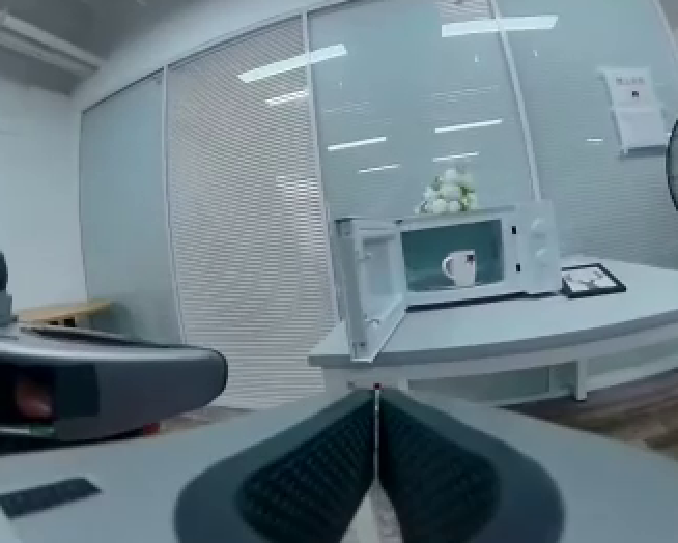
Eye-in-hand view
Q: For this image, is the surface at (357, 75) less than 2 feet away from the camera? Answer in JSON.
A: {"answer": false}
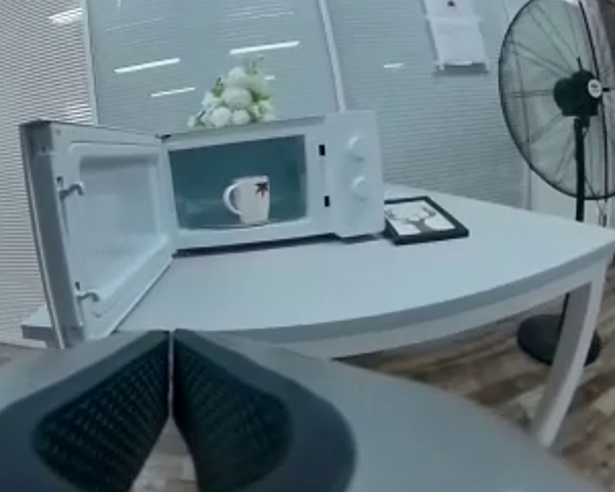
Q: For this image, is the surface at (334, 305) less than 3 feet away from the camera? Answer in JSON.
A: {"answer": true}
